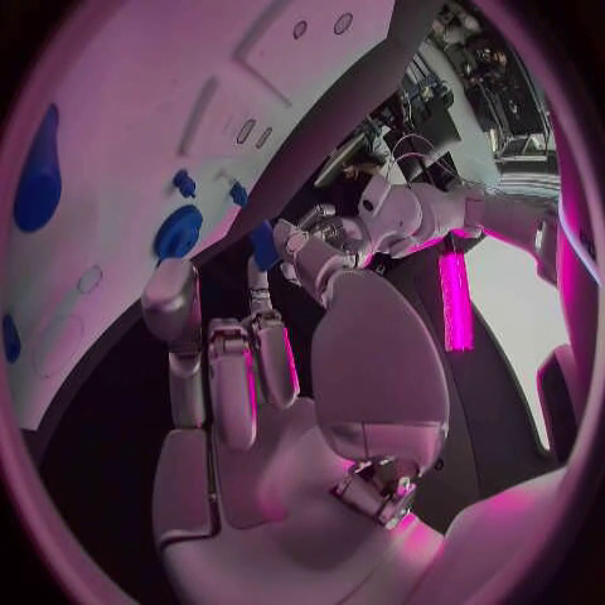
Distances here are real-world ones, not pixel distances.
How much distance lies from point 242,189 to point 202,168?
8.5cm

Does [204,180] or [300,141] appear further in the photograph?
[300,141]

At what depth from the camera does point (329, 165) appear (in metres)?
1.199

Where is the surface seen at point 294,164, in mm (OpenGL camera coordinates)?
(-9, 241, -328)

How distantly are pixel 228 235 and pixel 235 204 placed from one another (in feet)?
0.343

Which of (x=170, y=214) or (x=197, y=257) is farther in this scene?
(x=197, y=257)

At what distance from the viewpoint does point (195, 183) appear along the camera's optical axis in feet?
0.436

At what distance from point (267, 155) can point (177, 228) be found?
0.505 ft

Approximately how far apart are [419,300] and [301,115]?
8.383 ft

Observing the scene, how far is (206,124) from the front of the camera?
84mm

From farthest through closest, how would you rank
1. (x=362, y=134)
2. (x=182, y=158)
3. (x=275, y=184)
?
(x=362, y=134) → (x=275, y=184) → (x=182, y=158)

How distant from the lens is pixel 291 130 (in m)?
0.195

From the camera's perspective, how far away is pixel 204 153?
0.346 ft

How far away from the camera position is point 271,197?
0.394m

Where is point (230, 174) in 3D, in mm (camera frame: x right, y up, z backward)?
(-82, 122, -174)

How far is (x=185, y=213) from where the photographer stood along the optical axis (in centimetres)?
13.9

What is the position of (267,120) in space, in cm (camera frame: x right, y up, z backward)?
(-3.2, 15.0, -13.6)

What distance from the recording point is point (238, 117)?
0.340 ft

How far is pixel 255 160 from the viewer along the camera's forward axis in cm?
19.3

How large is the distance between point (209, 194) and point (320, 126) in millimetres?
238

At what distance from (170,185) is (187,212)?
0.036 metres

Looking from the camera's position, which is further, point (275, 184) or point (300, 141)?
point (275, 184)

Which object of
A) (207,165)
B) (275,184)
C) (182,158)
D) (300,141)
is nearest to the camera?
(182,158)
